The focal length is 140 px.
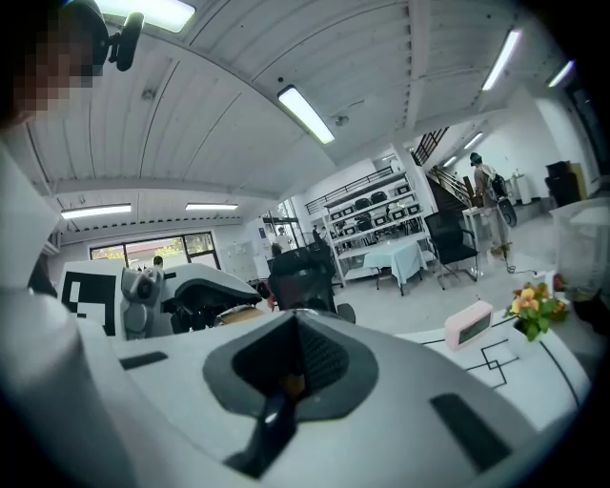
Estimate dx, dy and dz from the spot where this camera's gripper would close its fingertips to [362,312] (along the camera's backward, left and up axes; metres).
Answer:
(-1.721, -0.940, -0.910)

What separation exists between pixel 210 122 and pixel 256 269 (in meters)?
3.973

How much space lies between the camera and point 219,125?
135.2 cm

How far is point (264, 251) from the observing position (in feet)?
15.238

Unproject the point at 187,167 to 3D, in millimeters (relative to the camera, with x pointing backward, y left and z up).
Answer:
(-1776, 1711, 1207)

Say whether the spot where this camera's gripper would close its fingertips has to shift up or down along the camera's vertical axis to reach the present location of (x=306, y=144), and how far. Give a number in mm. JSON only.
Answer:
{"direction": "up", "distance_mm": 1860}

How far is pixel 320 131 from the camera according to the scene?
1.612 meters

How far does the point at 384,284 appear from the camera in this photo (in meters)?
2.311

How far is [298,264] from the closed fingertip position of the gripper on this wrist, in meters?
0.968

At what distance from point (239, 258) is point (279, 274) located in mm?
3519

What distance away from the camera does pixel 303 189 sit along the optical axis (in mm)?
3712

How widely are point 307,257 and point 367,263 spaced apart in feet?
5.378

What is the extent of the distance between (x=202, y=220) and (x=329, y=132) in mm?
3940

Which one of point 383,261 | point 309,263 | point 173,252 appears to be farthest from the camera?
point 173,252

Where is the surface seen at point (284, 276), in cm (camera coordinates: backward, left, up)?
(-111.1, 9.6, -25.7)

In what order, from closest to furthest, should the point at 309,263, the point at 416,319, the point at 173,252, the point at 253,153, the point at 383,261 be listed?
the point at 309,263, the point at 416,319, the point at 383,261, the point at 253,153, the point at 173,252

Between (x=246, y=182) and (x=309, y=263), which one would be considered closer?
(x=309, y=263)

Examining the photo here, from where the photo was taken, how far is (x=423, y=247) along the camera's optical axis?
2.559 metres

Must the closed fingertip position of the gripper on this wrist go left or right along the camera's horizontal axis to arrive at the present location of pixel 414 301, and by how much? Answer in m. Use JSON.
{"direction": "right", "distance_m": 1.528}

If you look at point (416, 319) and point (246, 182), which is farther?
point (246, 182)

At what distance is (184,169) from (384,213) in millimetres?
3638

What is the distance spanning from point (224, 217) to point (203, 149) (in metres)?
2.841

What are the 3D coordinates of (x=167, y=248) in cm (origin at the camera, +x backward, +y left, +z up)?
(-310.7, 347.8, -10.9)

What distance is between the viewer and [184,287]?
0.127 metres

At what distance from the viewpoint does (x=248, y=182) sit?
9.721 ft

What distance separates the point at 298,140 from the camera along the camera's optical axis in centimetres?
214.3

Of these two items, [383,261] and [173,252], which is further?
[173,252]
